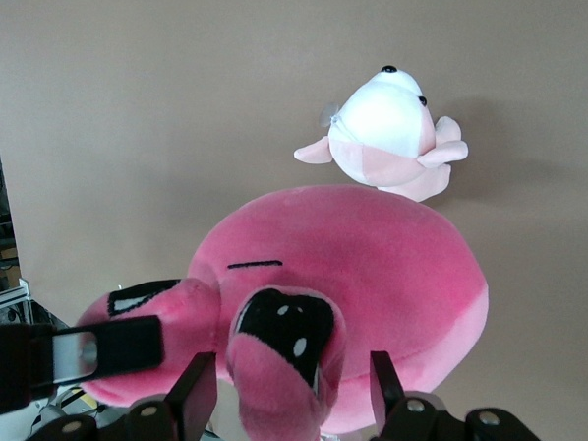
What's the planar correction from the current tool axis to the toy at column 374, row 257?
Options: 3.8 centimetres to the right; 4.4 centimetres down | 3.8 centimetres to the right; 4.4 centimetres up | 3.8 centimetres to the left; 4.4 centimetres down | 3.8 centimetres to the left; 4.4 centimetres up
3.8 centimetres to the right; 4.4 centimetres up
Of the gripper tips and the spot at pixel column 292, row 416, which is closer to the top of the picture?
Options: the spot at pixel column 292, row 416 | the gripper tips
the gripper tips
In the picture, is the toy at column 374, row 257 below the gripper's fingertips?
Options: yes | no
no
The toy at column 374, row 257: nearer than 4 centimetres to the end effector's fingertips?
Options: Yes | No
No
